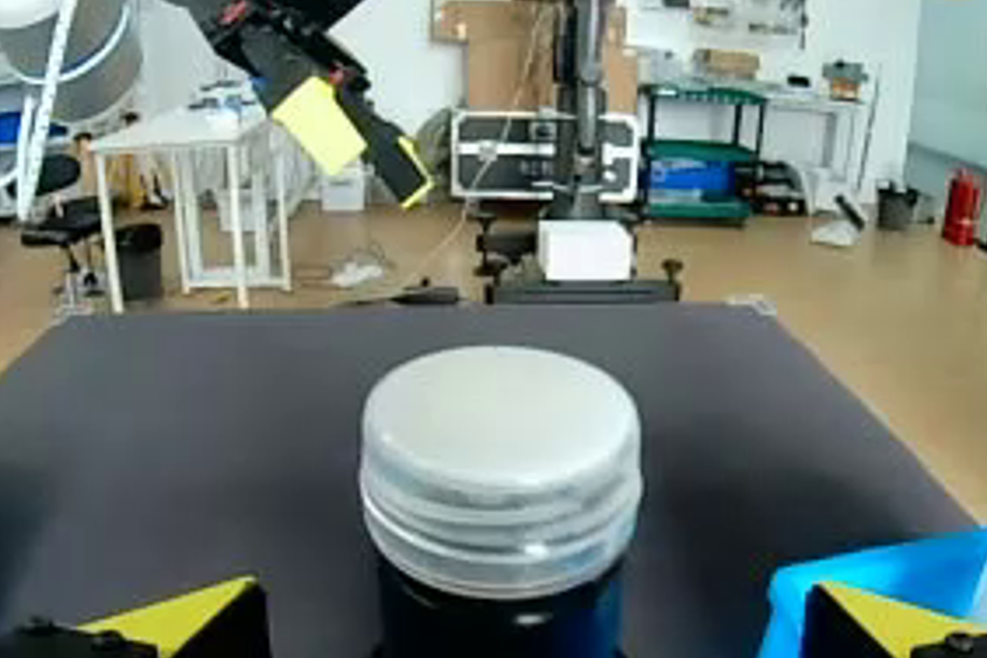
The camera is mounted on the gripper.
The camera's distance to the bottle cap at pixel (495, 446) comes out to 9.4 centimeters.
The bottle cap at pixel (495, 446) is roughly 3.7 centimeters across.
